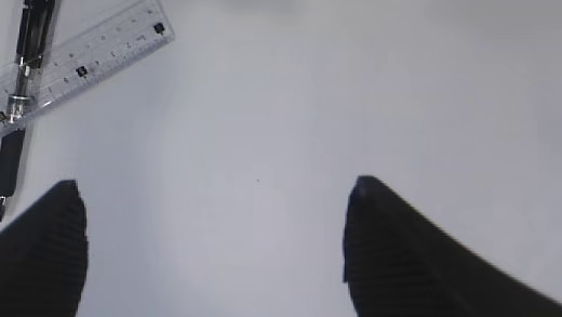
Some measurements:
[request] After a 34 centimeters push forward along its pointing axis, is the end effector still shy of the ruler at (39, 87)?
[reply] No
[request] The ruler at (39, 87), left or right of the fingertips, and how much? Answer in cm. Round it.
[reply] Left 9 centimeters
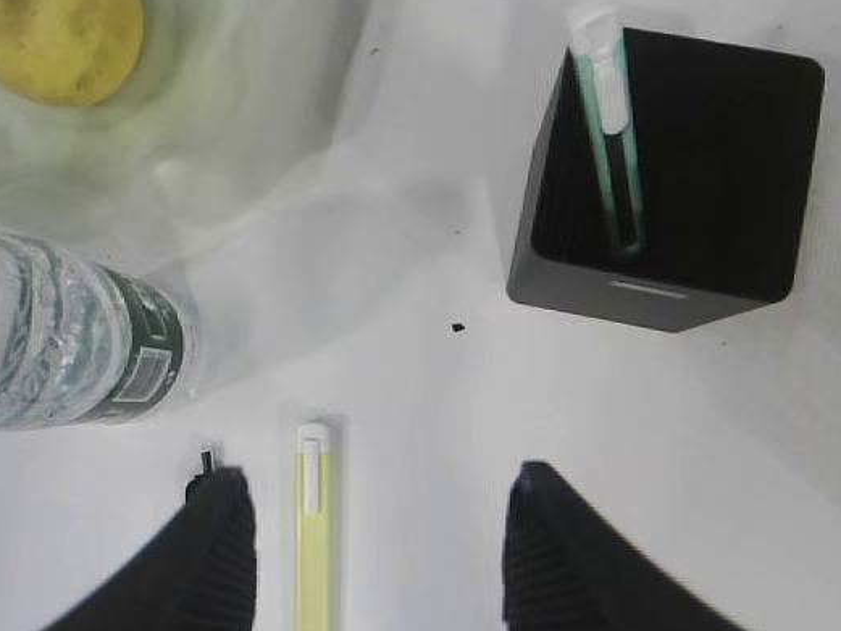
[request] After a 8.3 centimeters push forward along its pointing axis, is the end effector still shy of the yellow knife at (315, 586)?
[reply] Yes
[request] The yellow knife at (315, 586), left or right of the fingertips, and how much? Answer in cm. Round it.
[reply] Left 2 centimeters
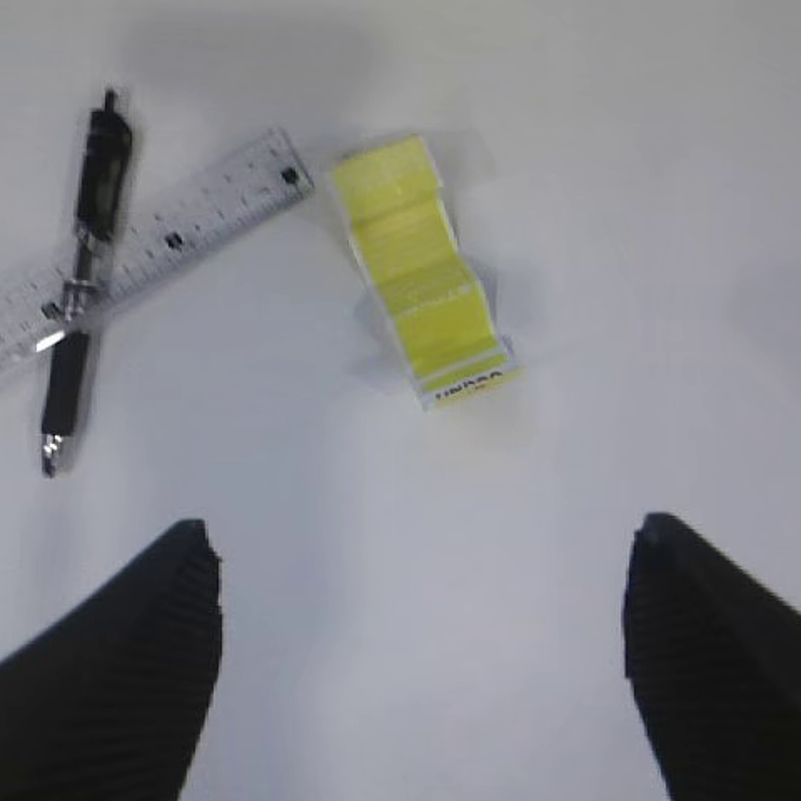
[request] After a 40 centimeters push forward along its pointing axis, is the end effector still shy of the yellow waste paper at (419, 296)?
[reply] No
[request] The pen at (79, 276), left or right of the fingertips, and how much? Answer in cm. Round it.
[reply] Left 12 centimeters
